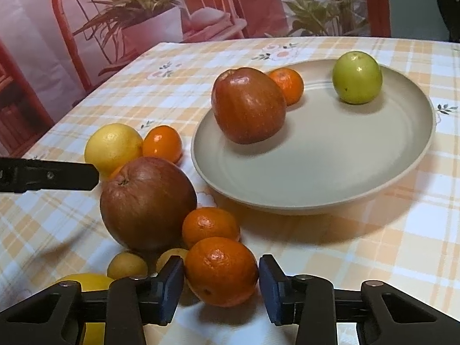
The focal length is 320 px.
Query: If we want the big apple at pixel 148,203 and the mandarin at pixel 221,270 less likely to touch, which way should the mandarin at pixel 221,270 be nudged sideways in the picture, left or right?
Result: Right.
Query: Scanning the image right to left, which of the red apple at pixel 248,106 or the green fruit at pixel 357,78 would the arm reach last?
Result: The red apple.
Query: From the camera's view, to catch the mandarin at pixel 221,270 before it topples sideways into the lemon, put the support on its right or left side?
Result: Left.
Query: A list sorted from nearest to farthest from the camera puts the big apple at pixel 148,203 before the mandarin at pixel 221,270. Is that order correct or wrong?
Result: Wrong.
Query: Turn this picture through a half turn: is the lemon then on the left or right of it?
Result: Right.
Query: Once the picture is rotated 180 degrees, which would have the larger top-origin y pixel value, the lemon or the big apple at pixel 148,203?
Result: The lemon.
